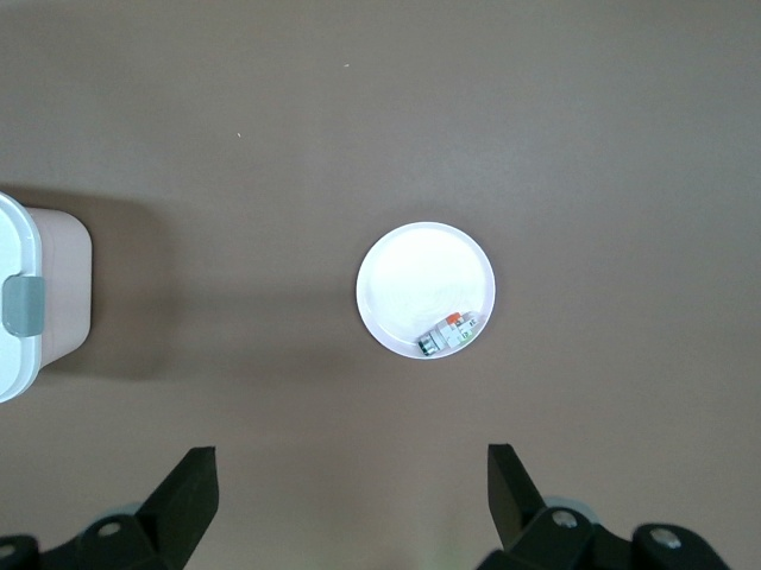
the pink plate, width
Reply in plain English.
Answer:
The true width of the pink plate is 7.3 inches.
